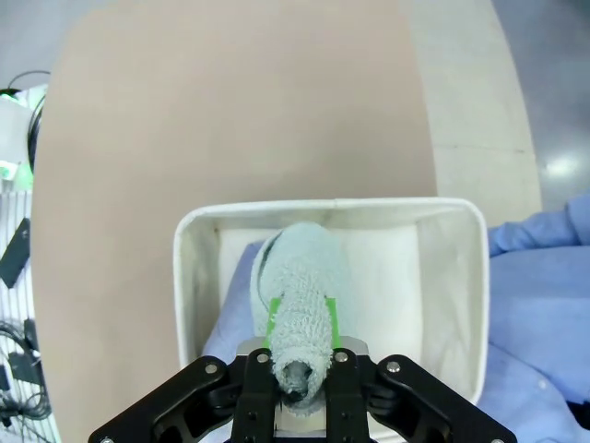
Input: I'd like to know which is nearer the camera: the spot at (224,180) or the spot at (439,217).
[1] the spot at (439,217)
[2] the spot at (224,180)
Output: 1
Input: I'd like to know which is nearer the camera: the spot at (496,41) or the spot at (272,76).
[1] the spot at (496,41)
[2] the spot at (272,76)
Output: 2
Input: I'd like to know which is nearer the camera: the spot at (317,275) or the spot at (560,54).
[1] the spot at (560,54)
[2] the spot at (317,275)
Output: 2
